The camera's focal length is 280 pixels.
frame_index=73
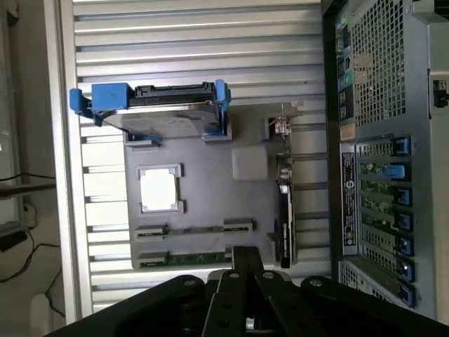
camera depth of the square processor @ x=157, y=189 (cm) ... 34.5
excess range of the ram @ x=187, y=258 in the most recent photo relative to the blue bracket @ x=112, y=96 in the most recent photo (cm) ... 15.3
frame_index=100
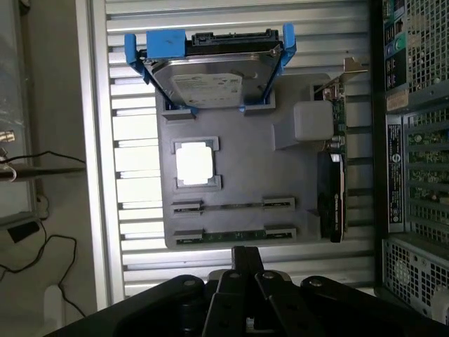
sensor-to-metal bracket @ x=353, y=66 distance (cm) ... 22.0
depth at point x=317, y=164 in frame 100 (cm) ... 34.0
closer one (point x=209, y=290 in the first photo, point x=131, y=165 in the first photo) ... point x=209, y=290 in the first photo
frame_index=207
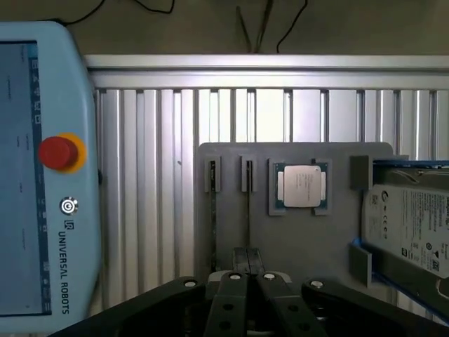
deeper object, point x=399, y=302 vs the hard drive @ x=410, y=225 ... point x=399, y=302
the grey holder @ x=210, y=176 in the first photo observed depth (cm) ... 35.8
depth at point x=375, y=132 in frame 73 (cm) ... 26.5
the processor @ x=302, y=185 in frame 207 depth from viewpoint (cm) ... 27.8
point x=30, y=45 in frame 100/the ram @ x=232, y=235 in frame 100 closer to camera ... ram @ x=232, y=235 in frame 100
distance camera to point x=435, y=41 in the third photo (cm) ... 111.1
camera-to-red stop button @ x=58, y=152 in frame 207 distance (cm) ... 23.6
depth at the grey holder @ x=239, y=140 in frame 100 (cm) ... 34.0
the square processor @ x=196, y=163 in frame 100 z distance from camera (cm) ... 32.8
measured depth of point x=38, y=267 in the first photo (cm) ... 121.9
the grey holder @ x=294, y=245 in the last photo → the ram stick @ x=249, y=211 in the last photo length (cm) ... 6.2
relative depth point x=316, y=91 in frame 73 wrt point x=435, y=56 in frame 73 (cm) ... 17.2
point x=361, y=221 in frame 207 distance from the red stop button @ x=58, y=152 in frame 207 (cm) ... 30.0
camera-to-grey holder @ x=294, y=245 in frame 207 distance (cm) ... 29.3
